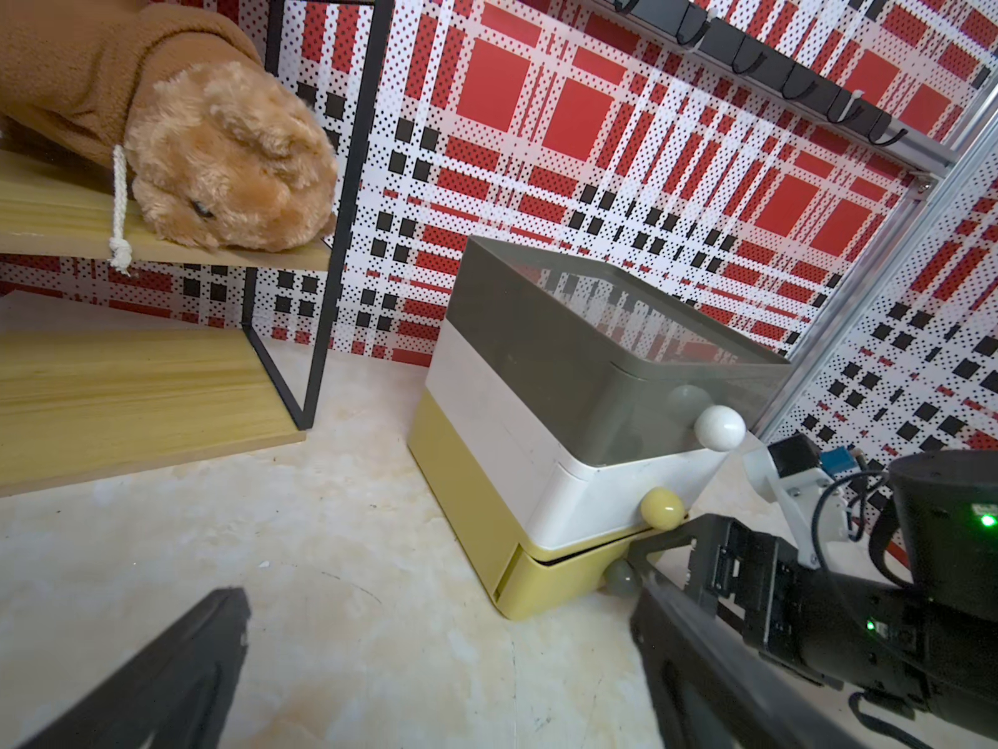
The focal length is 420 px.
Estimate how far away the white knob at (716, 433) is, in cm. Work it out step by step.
Physical size ~ 2.8 cm
Endpoints: (707, 448), (733, 410)
Size in the image = sqrt((733 - 707)**2 + (448 - 410)**2) = 46 px
Distance = focal length * physical size / size in the image = 420 * 2.8 / 46 = 25.6 cm
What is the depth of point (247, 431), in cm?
38.5
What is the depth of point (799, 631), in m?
0.252
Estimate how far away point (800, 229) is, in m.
0.641
